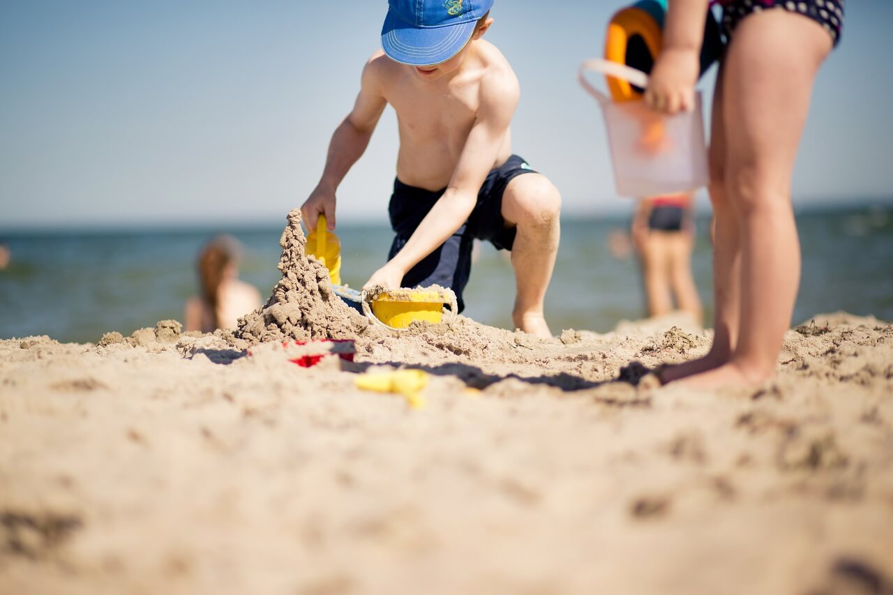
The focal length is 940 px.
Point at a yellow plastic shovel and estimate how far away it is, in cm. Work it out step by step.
Position in the image: (326, 249)
Edges: (316, 220), (338, 284)
Size in pixels = √((338 - 316)² + (284 - 220)²) = 68 px
Physical size ≈ 12.0 cm
Depth = focal length × physical size / size in pixels = 940 × 12.0 / 68 = 165.9 cm
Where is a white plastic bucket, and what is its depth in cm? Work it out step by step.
Position in the image: (649, 139)
Edges: (587, 60), (688, 190)
Size in pixels = √((688 - 587)² + (190 - 60)²) = 165 px
Physical size ≈ 19.2 cm
Depth = focal length × physical size / size in pixels = 940 × 19.2 / 165 = 109.4 cm
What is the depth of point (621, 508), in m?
0.839
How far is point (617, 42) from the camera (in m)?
1.119
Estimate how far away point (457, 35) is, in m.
1.524
